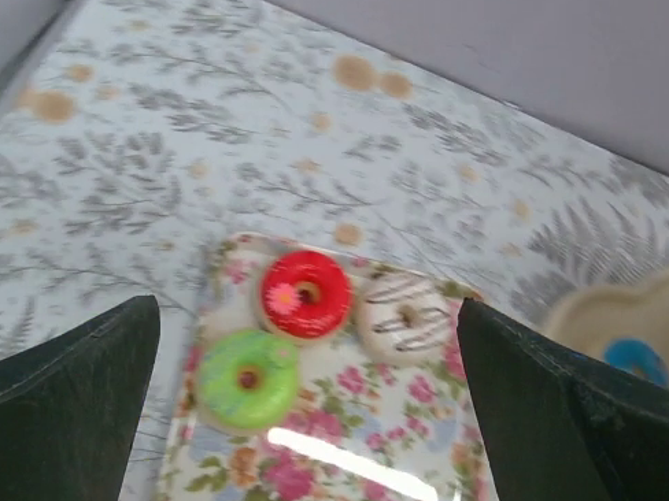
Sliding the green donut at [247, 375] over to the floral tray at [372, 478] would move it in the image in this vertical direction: down.
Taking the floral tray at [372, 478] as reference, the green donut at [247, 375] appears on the left side in the photo.
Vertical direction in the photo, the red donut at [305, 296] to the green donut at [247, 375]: down.
